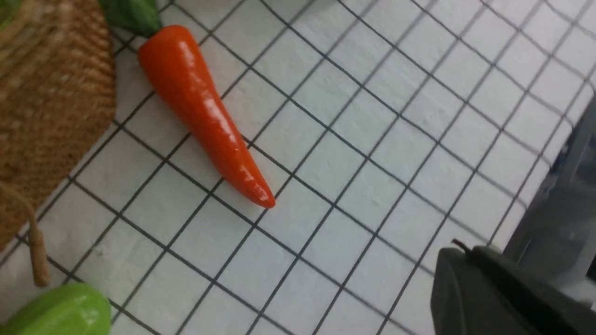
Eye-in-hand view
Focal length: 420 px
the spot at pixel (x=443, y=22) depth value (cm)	37.5
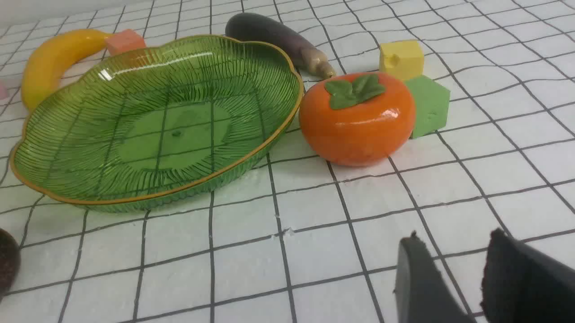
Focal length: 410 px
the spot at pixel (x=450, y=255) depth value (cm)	25.0
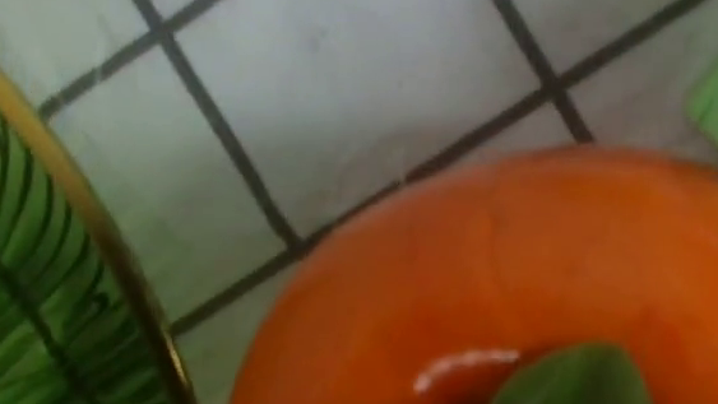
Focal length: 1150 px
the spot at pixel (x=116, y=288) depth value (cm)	19.1
